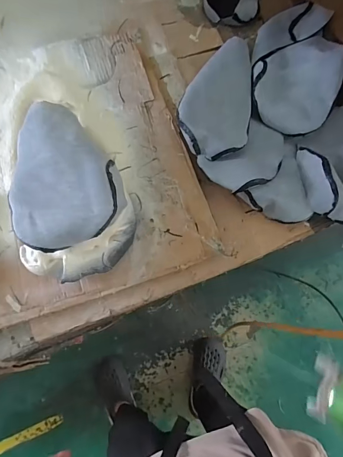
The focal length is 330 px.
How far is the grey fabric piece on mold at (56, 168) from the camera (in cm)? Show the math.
Endpoints: (51, 102), (51, 253)
Physical size: about 26.5 cm
Size in pixels = 253 - 102 = 151 px
Depth = focal length * physical size / size in pixels = 330 * 26.5 / 151 = 57.9 cm
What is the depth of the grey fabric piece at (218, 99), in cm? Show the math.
Endpoints: (228, 39), (228, 153)
Physical size: about 24.7 cm
Size in pixels = 153 - 39 = 114 px
Depth = focal length * physical size / size in pixels = 330 * 24.7 / 114 = 71.5 cm
